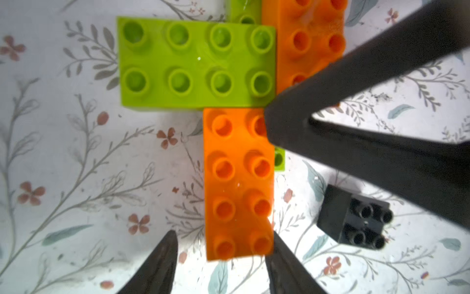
If the orange brick at pixel (307,22) were pushed toward the right edge of the photo, would it get horizontally farther from the lime green brick at pixel (190,64)?

Yes

After rotating the image a quarter turn to the right, would the orange brick at pixel (307,22) sit below or above the lime green brick at pixel (190,64)?

Below

